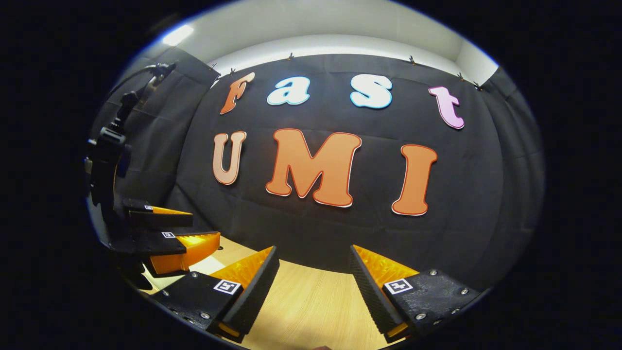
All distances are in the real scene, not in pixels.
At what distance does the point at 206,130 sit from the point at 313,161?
80.7 centimetres

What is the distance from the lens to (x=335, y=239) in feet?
1.98

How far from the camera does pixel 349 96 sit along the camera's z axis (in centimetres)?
58.7

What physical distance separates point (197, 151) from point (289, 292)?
106.8cm

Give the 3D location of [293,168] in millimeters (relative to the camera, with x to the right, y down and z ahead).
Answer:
(-78, -51, 639)

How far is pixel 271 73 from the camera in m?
0.72

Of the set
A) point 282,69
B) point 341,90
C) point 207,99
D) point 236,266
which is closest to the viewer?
point 236,266

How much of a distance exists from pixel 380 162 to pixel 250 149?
58.8 centimetres

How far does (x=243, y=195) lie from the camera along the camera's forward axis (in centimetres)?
72.3

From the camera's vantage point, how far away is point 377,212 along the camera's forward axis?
1.818 ft

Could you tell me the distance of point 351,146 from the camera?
1.894 feet

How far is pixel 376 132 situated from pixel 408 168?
0.20 meters

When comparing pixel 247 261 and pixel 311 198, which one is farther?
pixel 311 198

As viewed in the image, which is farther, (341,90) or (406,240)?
(341,90)

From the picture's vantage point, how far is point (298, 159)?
2.079 feet

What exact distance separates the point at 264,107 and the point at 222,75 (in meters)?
0.80

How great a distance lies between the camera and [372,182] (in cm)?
55.9

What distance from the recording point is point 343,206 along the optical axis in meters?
0.58

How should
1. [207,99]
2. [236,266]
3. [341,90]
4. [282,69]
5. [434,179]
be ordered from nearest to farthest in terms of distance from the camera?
[236,266]
[434,179]
[341,90]
[282,69]
[207,99]

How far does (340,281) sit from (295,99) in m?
0.98

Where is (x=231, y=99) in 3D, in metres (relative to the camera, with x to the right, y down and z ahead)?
(-0.535, -0.594, 0.795)

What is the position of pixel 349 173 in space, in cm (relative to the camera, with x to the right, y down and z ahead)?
(13.8, -2.6, 57.9)

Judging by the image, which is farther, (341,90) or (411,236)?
(341,90)
